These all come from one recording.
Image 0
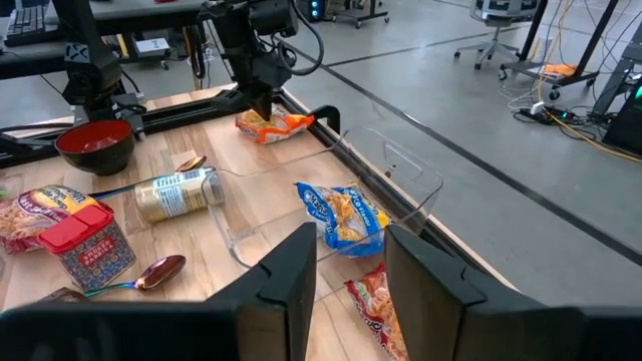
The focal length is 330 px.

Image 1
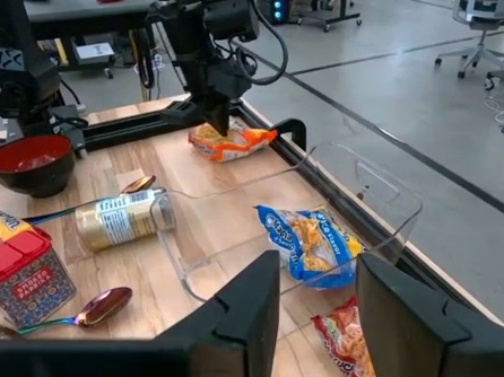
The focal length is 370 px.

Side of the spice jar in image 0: left.
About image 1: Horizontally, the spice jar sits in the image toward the left.
